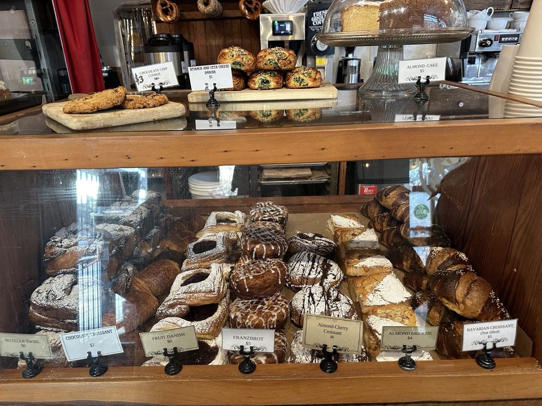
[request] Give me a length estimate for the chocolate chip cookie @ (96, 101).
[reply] Lengthwise, the chocolate chip cookie @ (96, 101) comes in at around 0.102 m.
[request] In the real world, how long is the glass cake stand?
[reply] Based on the photo, the length of the glass cake stand is estimated at 0.293 m.
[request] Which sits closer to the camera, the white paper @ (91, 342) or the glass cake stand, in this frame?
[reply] The white paper @ (91, 342) and the glass cake stand differ in depth, and the closer of them is the white paper.
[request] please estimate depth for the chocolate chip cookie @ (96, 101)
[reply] From the viewpoint of this photo, the chocolate chip cookie @ (96, 101) is 0.694 m away.
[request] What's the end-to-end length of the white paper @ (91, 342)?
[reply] Based on the photo, the length of the white paper @ (91, 342) is estimated at 0.093 m.
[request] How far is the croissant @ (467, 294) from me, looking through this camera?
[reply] From where the picture was taken, the croissant @ (467, 294) is about 0.786 m away.
